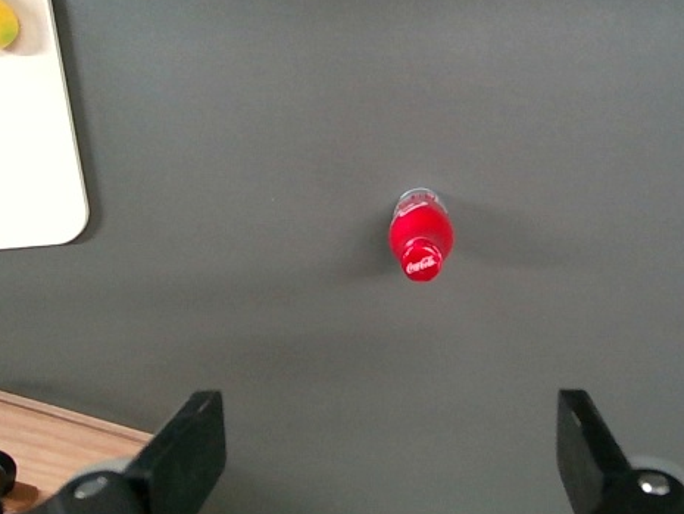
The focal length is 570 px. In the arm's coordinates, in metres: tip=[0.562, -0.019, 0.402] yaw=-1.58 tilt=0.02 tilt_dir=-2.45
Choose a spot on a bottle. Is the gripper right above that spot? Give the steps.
Bottle: pixel (421, 237)
Going straight down, the gripper lands at: (403, 222)
Error right in the picture ≈ 0.013 m
Error up in the picture ≈ -0.006 m
Picture right, in the arm's axes = (cos(yaw), sin(yaw)) = (cos(-1.58), sin(-1.58)) = (-0.009, -1.000)
Picture up, in the arm's axes = (-sin(yaw), cos(yaw)) = (1.000, -0.009)
Move = error right × picture right + error up × picture up = 0.013 × (-0.009, -1.000) + (-0.006) × (1.000, -0.009) = (-0.006, -0.013) m
Target = tip + move = (0.562, -0.019) + (-0.006, -0.013) = (0.556, -0.032) m
Distance to move = √((-0.006)² + (-0.013)²) = 0.014 m
Lined up (within 0.02 m)? 0.014 < 0.02, so yes
